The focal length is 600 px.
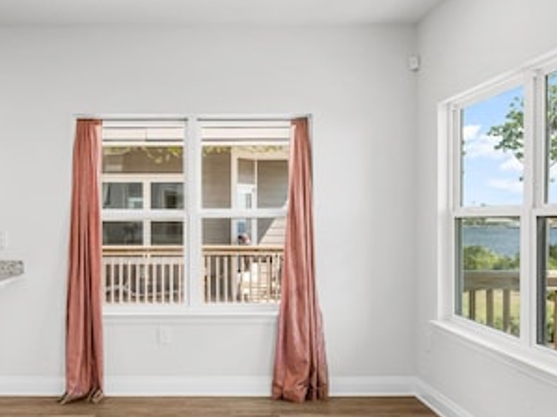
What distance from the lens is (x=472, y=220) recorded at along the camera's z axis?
3874 millimetres

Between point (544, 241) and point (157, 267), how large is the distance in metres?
2.54

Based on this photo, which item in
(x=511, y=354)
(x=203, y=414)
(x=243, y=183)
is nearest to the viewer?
(x=511, y=354)

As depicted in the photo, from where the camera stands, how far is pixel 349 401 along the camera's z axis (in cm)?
419

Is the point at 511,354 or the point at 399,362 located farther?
the point at 399,362

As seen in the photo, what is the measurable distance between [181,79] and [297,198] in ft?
3.86

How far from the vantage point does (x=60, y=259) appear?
13.3ft

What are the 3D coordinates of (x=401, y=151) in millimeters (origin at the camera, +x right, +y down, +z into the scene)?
(849, -398, 4438)

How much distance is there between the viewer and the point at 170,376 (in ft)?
13.7

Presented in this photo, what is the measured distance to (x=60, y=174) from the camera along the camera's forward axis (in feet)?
13.3

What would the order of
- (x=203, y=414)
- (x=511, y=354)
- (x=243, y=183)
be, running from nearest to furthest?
(x=511, y=354), (x=203, y=414), (x=243, y=183)

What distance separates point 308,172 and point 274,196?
337mm

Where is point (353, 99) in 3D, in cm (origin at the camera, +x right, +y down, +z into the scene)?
(51, -77, 439)

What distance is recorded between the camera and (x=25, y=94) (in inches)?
159

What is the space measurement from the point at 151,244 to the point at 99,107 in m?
1.07

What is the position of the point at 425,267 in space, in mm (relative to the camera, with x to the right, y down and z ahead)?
(983, 409, 4271)

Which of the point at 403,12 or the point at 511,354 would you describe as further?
the point at 403,12

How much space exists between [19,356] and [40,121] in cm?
167

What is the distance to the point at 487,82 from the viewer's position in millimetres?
3510

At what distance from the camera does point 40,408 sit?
372 cm

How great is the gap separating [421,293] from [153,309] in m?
1.90

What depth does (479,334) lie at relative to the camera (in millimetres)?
3688
